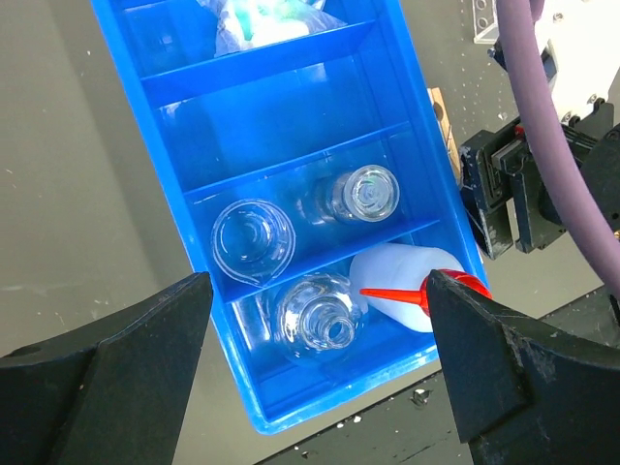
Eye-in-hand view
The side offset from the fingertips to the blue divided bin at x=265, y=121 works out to 1.8 inches left.
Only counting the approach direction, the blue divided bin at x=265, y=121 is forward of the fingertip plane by 8.1 inches.
